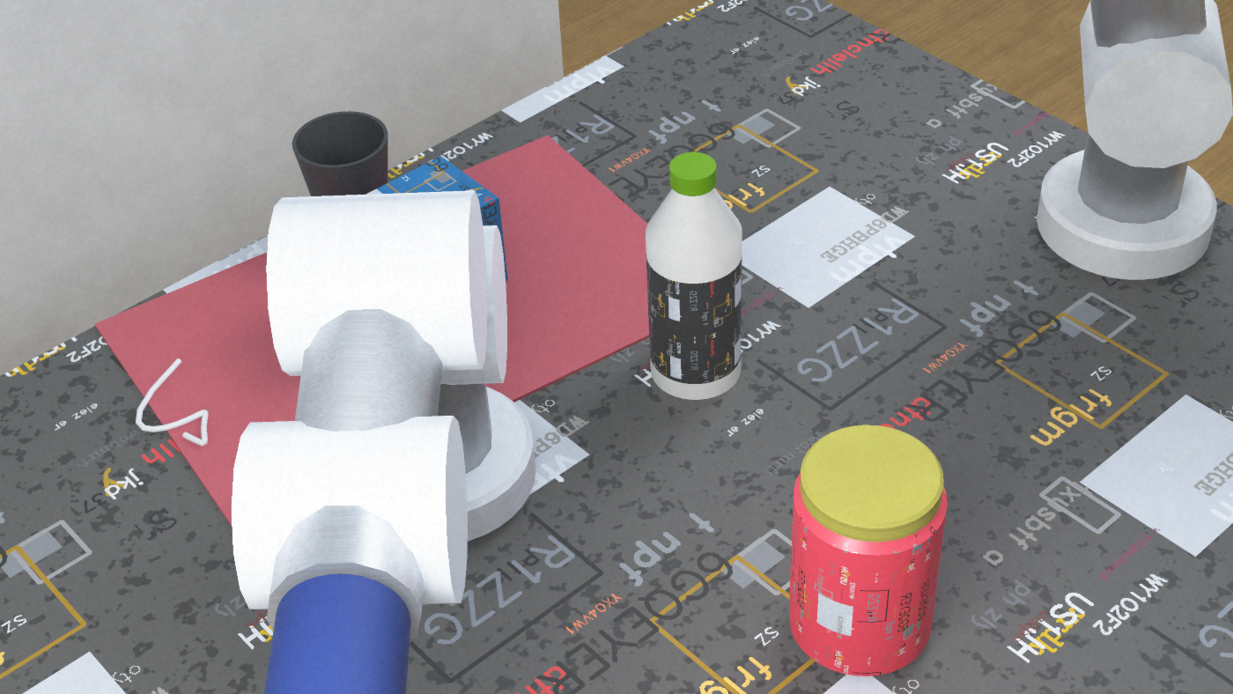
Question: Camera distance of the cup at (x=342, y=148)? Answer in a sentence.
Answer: The depth of the cup at (x=342, y=148) is 1.366m.

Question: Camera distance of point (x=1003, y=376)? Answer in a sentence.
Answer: The depth of point (x=1003, y=376) is 1.226m.

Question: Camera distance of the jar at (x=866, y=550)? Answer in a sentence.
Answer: The depth of the jar at (x=866, y=550) is 0.963m.

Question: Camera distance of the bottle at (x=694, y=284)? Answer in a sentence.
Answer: The depth of the bottle at (x=694, y=284) is 1.151m.

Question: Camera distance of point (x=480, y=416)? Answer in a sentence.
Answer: The depth of point (x=480, y=416) is 1.112m.

